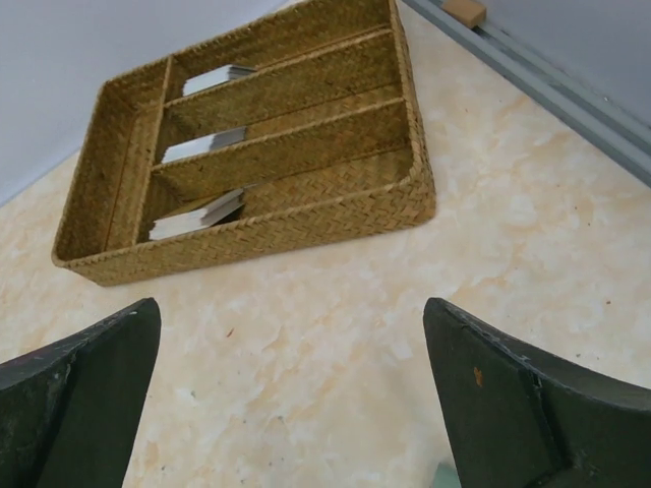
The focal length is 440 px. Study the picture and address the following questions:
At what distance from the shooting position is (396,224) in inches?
13.90

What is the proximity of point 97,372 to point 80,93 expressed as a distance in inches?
22.55

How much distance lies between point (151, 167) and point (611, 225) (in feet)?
1.25

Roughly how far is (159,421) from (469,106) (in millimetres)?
384

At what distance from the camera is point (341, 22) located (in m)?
0.46

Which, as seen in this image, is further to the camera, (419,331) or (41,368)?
(419,331)

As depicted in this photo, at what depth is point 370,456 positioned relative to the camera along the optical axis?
29.7cm

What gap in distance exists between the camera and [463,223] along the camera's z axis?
35.1 cm

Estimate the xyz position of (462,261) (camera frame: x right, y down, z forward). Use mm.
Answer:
(103, 14, 337)

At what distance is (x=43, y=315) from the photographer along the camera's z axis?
46.2 centimetres

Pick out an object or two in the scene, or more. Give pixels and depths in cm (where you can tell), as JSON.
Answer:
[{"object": "card holder", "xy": [448, 477]}, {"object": "brown woven tray", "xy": [330, 219], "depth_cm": 34.3}]

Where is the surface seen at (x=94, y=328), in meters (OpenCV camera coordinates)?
(-0.059, 0.022, 0.109)

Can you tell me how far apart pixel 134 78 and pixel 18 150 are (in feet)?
0.68

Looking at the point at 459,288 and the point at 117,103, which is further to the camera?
the point at 117,103

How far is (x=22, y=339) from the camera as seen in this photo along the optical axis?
457mm

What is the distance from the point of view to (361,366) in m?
0.33

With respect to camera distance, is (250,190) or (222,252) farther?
(250,190)

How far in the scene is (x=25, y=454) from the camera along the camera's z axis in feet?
0.24
